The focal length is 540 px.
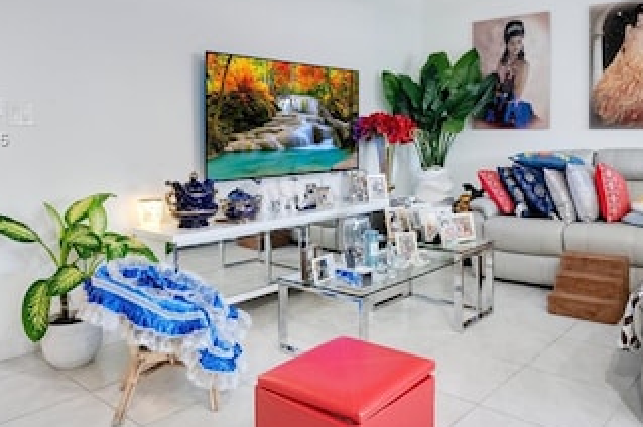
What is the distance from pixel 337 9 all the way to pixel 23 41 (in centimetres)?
246

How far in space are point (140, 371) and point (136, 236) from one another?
44.4 inches

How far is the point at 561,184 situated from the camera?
3.80 m

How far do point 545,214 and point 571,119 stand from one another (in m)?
1.13

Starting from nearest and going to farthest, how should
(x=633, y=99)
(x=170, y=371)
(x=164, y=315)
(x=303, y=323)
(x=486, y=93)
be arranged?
(x=164, y=315), (x=170, y=371), (x=303, y=323), (x=633, y=99), (x=486, y=93)

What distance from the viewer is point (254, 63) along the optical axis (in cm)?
382

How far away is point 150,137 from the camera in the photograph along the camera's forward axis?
3.43 meters

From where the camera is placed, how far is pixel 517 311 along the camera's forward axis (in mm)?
3367

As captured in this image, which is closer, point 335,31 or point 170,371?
point 170,371

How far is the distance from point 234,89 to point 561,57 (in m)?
2.85

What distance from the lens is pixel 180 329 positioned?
2185mm

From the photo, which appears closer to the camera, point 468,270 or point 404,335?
point 404,335

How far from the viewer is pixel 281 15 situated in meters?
4.07

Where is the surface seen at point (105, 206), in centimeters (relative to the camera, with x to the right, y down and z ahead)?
(-118, -7, 328)

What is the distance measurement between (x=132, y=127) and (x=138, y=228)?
1.94 ft

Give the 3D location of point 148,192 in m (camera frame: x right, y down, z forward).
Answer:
(-1.01, -0.15, 3.46)

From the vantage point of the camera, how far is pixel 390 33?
200 inches

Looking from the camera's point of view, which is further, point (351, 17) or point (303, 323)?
point (351, 17)

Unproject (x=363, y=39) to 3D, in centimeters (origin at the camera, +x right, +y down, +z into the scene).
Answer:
(40, -161, 480)

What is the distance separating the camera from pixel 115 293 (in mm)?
2264

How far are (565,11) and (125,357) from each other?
13.8 ft

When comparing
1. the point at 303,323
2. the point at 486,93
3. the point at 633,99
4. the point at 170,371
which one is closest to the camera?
the point at 170,371

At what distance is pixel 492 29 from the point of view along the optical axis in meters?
4.84
